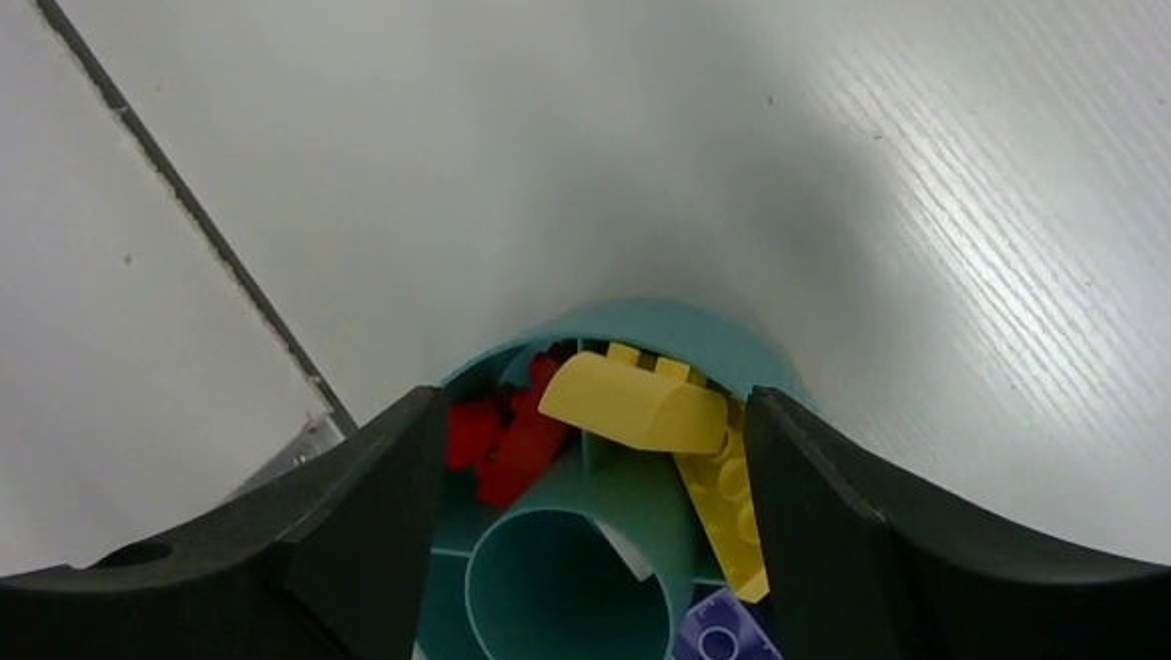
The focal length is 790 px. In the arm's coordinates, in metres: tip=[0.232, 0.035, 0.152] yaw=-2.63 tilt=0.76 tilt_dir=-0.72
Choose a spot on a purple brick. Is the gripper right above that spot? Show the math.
Purple brick: at (724, 654)
Where the gripper would land: (730, 287)
Offset right in the picture: about 0.011 m
Offset up in the picture: about -0.112 m
Picture right, in the arm's axes = (cos(yaw), sin(yaw)) = (cos(-2.63), sin(-2.63)) = (-0.872, -0.490)
Picture up, in the arm's axes = (-sin(yaw), cos(yaw)) = (0.490, -0.872)
Move = offset right * picture right + offset up * picture up = 0.011 * (-0.872, -0.490) + (-0.112) * (0.490, -0.872) = (-0.064, 0.092) m
Goal = tip + move = (0.232, 0.035) + (-0.064, 0.092) = (0.168, 0.127) m
Length of the move = sqrt((-0.064)^2 + 0.092^2) = 0.112 m
Lined up (within 0.02 m)? 0.112 >= 0.02, so no
